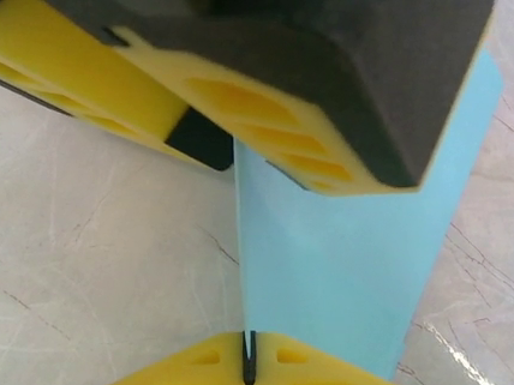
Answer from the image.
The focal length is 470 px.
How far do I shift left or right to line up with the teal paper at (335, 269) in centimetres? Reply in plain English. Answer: For the teal paper: 2.4 cm right.
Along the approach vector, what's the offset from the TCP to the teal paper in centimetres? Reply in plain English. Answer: 3.7 cm in the pointing direction.
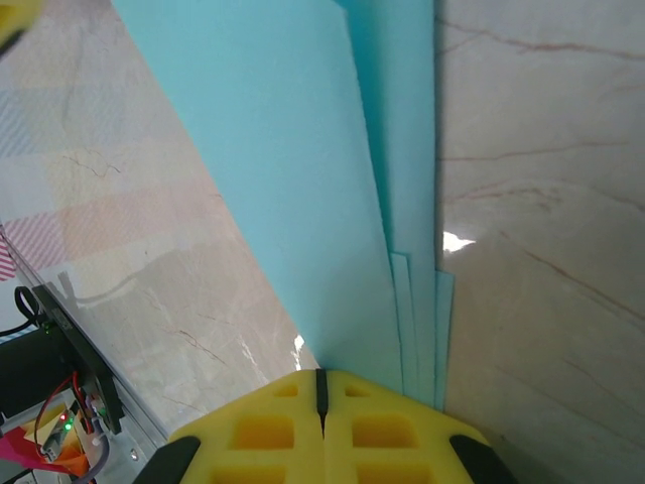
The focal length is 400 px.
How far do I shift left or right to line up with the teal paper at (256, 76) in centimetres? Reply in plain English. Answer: For the teal paper at (256, 76): 1.3 cm left.
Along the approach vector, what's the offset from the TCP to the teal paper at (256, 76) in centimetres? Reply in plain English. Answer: 1.3 cm in the pointing direction.
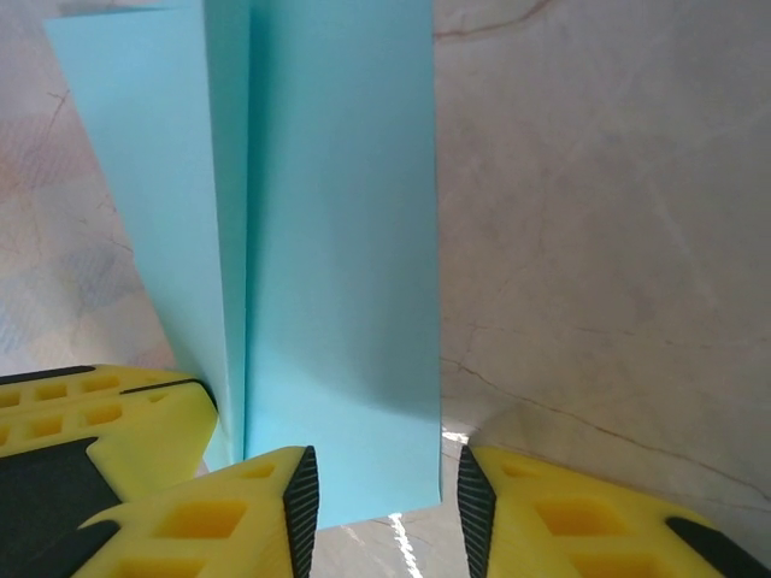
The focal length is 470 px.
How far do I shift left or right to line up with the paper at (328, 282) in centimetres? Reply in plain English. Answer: For the paper at (328, 282): 1.2 cm left.
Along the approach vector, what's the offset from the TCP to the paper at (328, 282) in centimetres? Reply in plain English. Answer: 1.6 cm in the pointing direction.
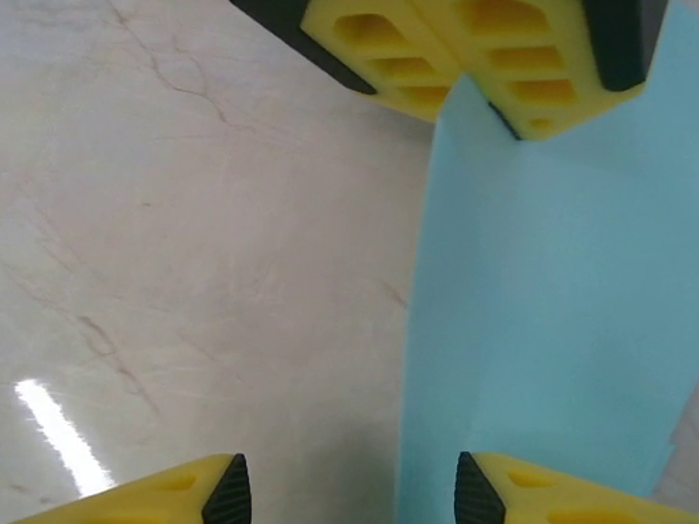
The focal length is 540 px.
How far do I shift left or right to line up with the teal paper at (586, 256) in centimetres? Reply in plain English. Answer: For the teal paper: 5.9 cm right.
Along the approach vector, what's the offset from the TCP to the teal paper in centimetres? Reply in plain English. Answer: 5.6 cm in the pointing direction.
